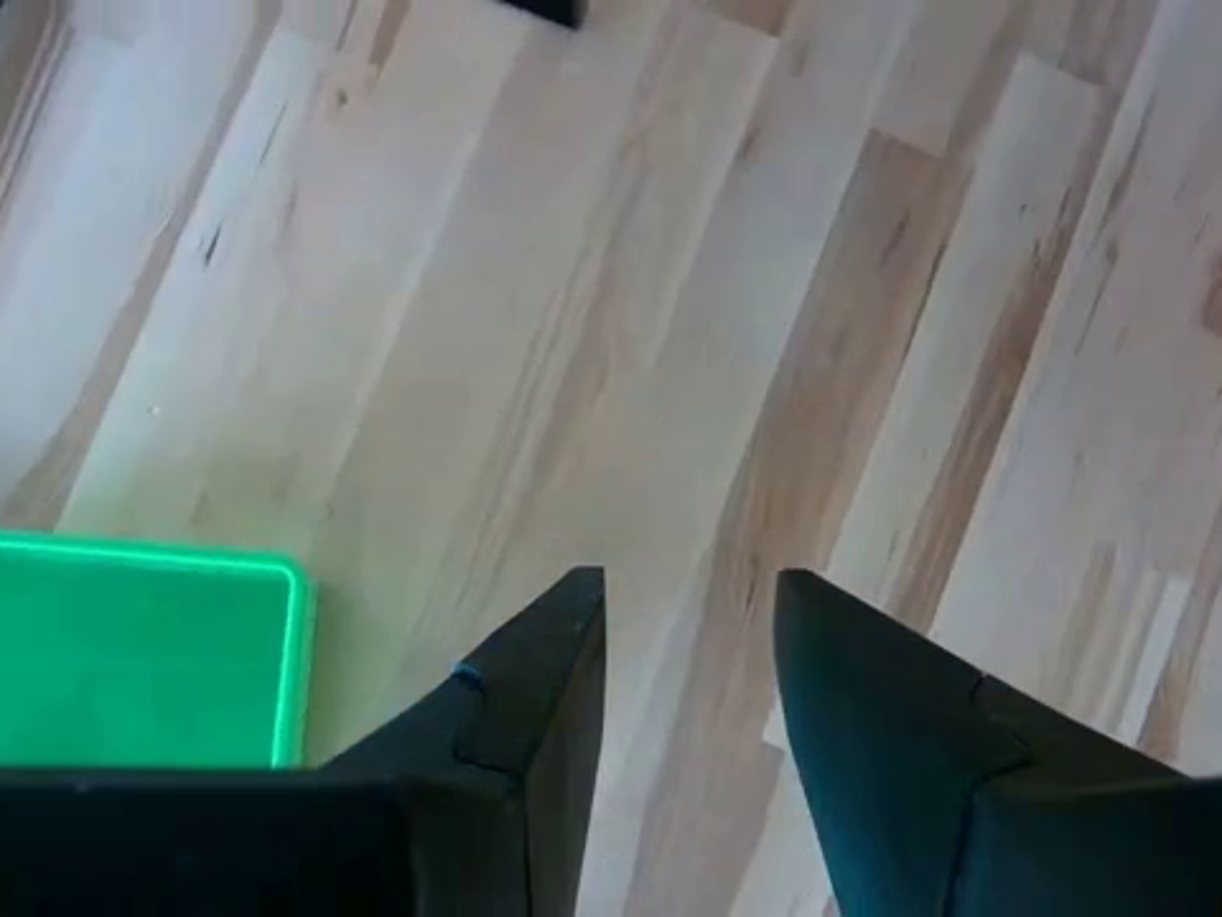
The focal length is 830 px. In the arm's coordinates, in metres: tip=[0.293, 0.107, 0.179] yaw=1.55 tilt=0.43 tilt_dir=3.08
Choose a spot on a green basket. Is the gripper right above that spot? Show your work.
Green basket: at (21, 650)
Where the gripper would land: (649, 560)
Error right in the image ~ -0.226 m
Error up in the image ~ -0.031 m
Image right, in the arm's axes = (cos(yaw), sin(yaw)) = (cos(1.55), sin(1.55)) = (0.021, 1.000)
Image up, in the arm's axes = (-sin(yaw), cos(yaw)) = (-1.000, 0.021)
Move = error right * image right + error up * image up = -0.226 * (0.021, 1.000) + (-0.031) * (-1.000, 0.021) = (0.026, -0.227) m
New position = tip + move = (0.293, 0.107) + (0.026, -0.227) = (0.319, -0.120) m
Distance to move = sqrt(0.026**2 + (-0.227)**2) = 0.228 m
Lined up (within 0.02 m)? 0.228 >= 0.02, so no
